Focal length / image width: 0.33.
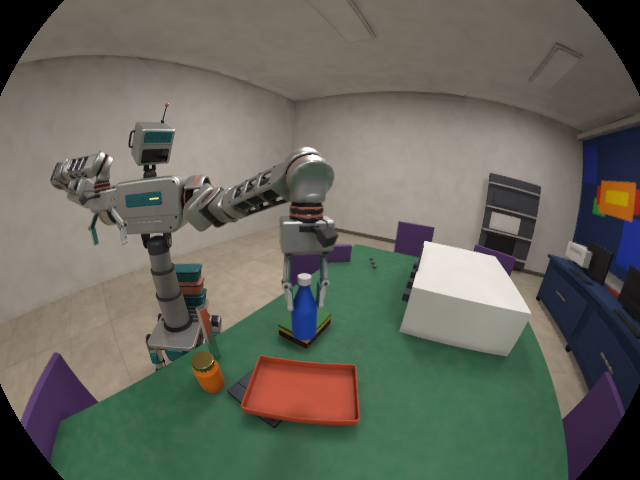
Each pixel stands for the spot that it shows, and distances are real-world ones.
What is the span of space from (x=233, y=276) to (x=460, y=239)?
4.287 meters

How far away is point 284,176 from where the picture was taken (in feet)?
1.195

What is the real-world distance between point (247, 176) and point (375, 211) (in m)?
2.928

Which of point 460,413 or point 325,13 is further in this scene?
point 325,13

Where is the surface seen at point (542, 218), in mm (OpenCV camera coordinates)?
(4591, -444, 2603)

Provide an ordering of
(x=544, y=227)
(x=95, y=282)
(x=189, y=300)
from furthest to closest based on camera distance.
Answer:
(x=544, y=227)
(x=95, y=282)
(x=189, y=300)

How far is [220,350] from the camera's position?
2.045 ft

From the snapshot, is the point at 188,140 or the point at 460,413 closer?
the point at 460,413

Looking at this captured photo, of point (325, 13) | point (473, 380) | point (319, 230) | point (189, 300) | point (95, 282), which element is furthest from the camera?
point (95, 282)

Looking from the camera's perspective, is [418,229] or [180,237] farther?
[180,237]

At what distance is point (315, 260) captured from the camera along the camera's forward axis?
141.0 centimetres

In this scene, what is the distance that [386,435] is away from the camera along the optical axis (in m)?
0.360

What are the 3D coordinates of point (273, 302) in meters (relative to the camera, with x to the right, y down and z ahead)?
(-0.219, 0.295, 0.953)

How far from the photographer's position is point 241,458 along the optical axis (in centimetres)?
27.8

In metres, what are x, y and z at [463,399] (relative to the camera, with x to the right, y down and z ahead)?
(0.451, 0.501, 0.419)

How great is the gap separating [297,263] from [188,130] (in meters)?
3.241

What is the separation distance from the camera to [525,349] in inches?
20.86

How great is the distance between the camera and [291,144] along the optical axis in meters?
5.214

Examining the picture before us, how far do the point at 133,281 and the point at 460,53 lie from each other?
5.682 meters

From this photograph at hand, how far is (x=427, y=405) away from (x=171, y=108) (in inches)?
167.92

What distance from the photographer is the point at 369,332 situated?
780 mm

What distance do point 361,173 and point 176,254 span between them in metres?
4.146

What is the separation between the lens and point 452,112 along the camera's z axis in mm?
3159
